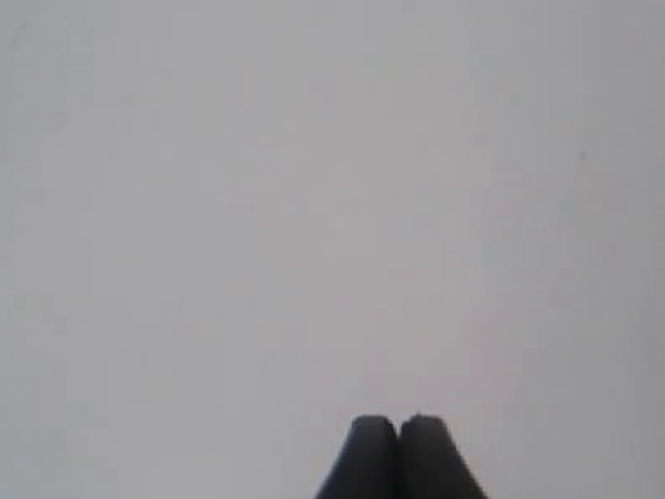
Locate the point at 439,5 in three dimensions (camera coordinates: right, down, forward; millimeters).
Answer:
(48, -109, 368)

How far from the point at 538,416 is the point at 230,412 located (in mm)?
112

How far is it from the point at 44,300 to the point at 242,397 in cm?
9.7

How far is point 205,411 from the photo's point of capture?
310 millimetres

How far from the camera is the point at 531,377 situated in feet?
0.95

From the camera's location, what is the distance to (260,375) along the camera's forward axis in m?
0.31

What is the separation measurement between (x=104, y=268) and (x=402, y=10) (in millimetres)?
171

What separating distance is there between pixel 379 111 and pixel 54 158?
14.4cm

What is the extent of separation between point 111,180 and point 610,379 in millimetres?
220

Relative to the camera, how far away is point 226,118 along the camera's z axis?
36.3cm

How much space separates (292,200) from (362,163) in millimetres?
33

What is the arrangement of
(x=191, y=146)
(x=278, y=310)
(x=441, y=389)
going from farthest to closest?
1. (x=191, y=146)
2. (x=278, y=310)
3. (x=441, y=389)

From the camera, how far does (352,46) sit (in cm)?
36.7

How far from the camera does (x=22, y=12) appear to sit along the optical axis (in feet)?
1.36

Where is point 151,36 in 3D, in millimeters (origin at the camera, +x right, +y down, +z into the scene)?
(-84, -99, 392)

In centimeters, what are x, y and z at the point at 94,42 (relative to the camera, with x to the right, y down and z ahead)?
(-11.1, -9.7, 39.7)

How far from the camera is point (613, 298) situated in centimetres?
29.6

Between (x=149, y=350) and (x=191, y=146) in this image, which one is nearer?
(x=149, y=350)

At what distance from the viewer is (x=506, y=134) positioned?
0.33 meters

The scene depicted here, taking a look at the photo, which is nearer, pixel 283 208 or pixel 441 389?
pixel 441 389

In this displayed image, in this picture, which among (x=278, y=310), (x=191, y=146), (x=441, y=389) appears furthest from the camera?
(x=191, y=146)

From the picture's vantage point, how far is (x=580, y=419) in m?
0.28

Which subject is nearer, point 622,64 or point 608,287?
point 608,287
